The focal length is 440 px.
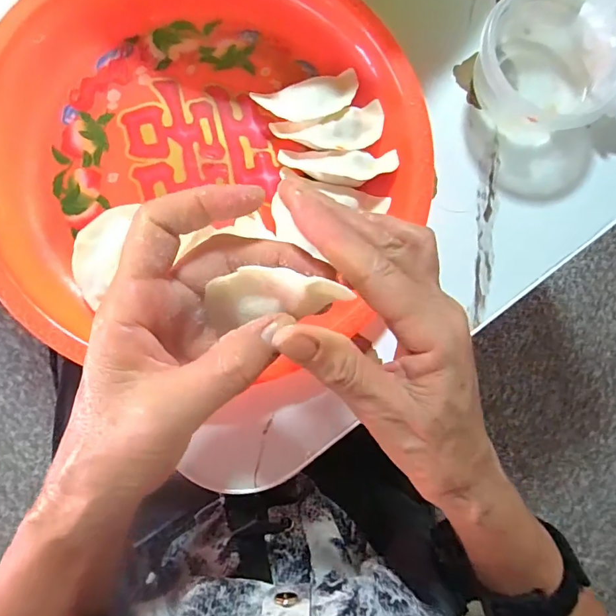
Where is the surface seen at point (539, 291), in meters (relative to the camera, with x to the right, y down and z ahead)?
(0.528, -0.039, 1.000)

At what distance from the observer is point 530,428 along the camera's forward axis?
0.994m

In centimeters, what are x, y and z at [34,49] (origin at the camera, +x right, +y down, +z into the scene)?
(-17.9, -16.9, 28.7)

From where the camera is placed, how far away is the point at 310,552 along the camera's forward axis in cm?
32.1

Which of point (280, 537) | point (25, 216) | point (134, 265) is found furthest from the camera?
point (280, 537)

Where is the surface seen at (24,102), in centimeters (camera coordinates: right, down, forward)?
(-18.6, -13.5, 28.9)

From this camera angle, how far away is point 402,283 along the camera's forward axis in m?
0.180

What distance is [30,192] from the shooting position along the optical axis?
29.0 centimetres

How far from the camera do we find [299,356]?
16.8 centimetres

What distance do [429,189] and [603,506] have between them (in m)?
1.005

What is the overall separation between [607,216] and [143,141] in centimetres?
34.2

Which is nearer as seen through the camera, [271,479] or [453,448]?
[453,448]

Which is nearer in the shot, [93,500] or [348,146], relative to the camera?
[93,500]

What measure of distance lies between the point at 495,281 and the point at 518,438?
2.685ft

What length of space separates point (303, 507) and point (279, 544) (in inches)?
1.30

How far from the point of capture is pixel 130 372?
17.1cm

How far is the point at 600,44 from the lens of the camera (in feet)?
1.009

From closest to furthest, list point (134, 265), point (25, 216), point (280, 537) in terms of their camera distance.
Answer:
point (134, 265)
point (25, 216)
point (280, 537)

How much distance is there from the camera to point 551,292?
3.250 feet

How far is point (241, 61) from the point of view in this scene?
31.1cm

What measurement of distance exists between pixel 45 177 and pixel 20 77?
0.213 feet

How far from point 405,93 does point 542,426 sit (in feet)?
3.020
